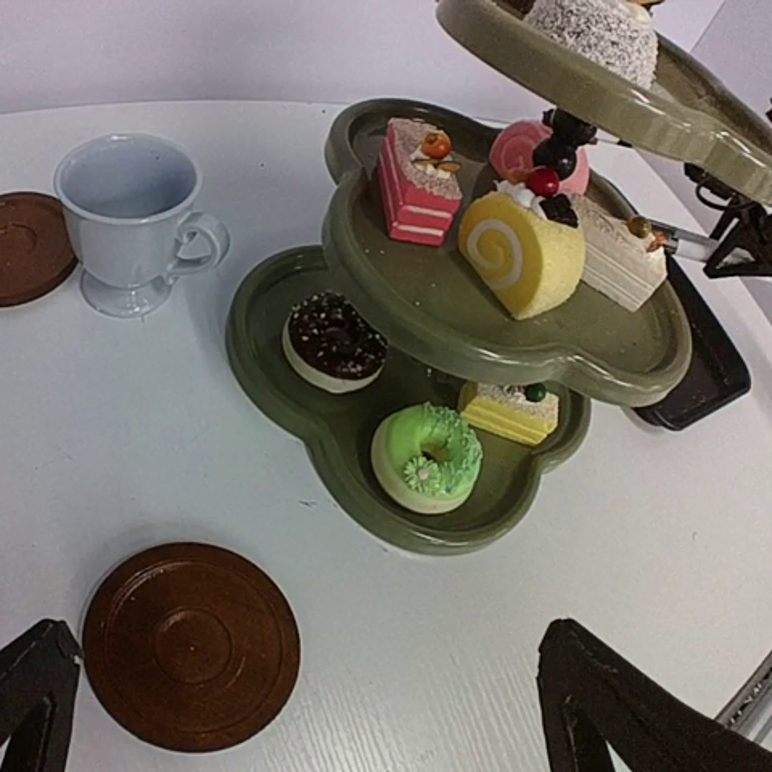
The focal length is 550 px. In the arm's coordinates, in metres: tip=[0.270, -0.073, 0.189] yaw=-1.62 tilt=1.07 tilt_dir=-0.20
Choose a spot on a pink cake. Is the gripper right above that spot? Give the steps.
Pink cake: at (420, 192)
Going straight down, the gripper lands at: (215, 687)
Error right in the picture ~ 0.058 m
Error up in the picture ~ 0.191 m
Picture right, in the arm's axes = (cos(yaw), sin(yaw)) = (cos(-1.62), sin(-1.62)) = (-0.049, -0.999)
Picture up, in the arm's axes = (-sin(yaw), cos(yaw)) = (0.999, -0.049)
Move = error right * picture right + error up * picture up = 0.058 * (-0.049, -0.999) + 0.191 * (0.999, -0.049) = (0.188, -0.067) m
New position = tip + move = (0.270, -0.073) + (0.188, -0.067) = (0.458, -0.140) m
Distance to move = sqrt(0.188**2 + (-0.067)**2) = 0.200 m
Lined up (within 0.02 m)? 0.200 >= 0.02, so no
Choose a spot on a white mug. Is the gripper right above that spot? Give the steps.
White mug: at (127, 188)
Going straight down, the gripper lands at: (215, 687)
Error right in the picture ~ -0.089 m
Error up in the picture ~ 0.275 m
Picture right, in the arm's axes = (cos(yaw), sin(yaw)) = (cos(-1.62), sin(-1.62)) = (-0.049, -0.999)
Picture up, in the arm's axes = (-sin(yaw), cos(yaw)) = (0.999, -0.049)
Move = error right * picture right + error up * picture up = -0.089 * (-0.049, -0.999) + 0.275 * (0.999, -0.049) = (0.279, 0.075) m
New position = tip + move = (0.270, -0.073) + (0.279, 0.075) = (0.549, 0.002) m
Distance to move = sqrt(0.279**2 + 0.075**2) = 0.289 m
Lined up (within 0.02 m)? 0.289 >= 0.02, so no
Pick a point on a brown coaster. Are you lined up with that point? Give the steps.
Brown coaster: at (7, 253)
Going straight down, the gripper lands at: (215, 687)
Error right in the picture ~ -0.177 m
Error up in the picture ~ 0.260 m
Picture right, in the arm's axes = (cos(yaw), sin(yaw)) = (cos(-1.62), sin(-1.62)) = (-0.049, -0.999)
Picture up, in the arm's axes = (-sin(yaw), cos(yaw)) = (0.999, -0.049)
Move = error right * picture right + error up * picture up = -0.177 * (-0.049, -0.999) + 0.260 * (0.999, -0.049) = (0.268, 0.164) m
New position = tip + move = (0.270, -0.073) + (0.268, 0.164) = (0.538, 0.091) m
Distance to move = sqrt(0.268**2 + 0.164**2) = 0.314 m
Lined up (within 0.02 m)? 0.314 >= 0.02, so no
